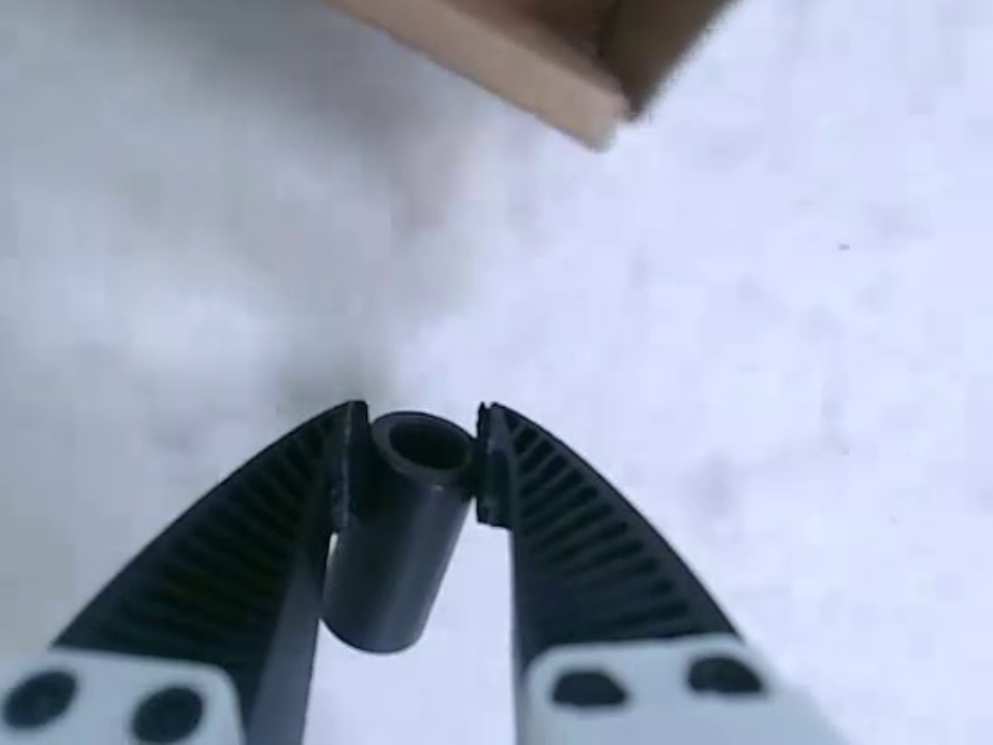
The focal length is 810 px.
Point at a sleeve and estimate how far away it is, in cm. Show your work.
Position in the image: (389, 559)
Edges: (380, 652), (416, 413)
Apparent size = √((416 − 380)² + (652 − 413)²) = 242 px
Actual size ≈ 4.0 cm
Depth = focal length × actual size / apparent size = 810 × 4.0 / 242 = 13.4 cm
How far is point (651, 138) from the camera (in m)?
0.129
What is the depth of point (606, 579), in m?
0.092
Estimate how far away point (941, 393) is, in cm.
14.6
